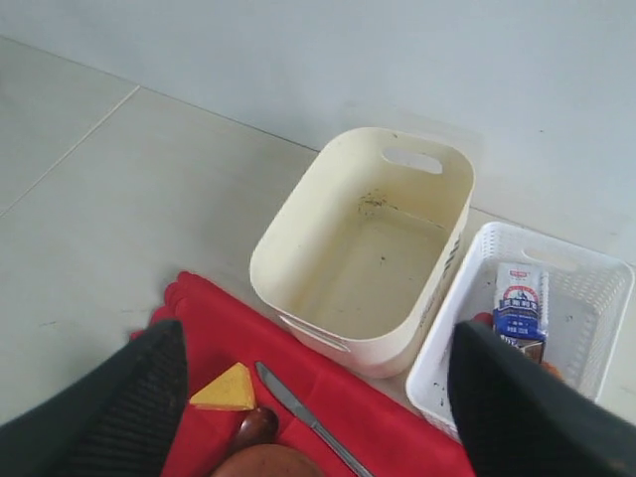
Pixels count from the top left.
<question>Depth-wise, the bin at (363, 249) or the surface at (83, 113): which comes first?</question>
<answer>The bin at (363, 249).</answer>
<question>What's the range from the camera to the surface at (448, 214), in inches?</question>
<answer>23.9 in.</answer>
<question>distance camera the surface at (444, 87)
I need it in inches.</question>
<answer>20.1 in.</answer>
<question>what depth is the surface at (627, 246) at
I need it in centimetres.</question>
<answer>54.1 cm.</answer>
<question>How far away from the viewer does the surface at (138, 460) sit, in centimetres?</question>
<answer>9.2 cm.</answer>
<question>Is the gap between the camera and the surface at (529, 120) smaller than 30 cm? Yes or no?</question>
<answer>No.</answer>
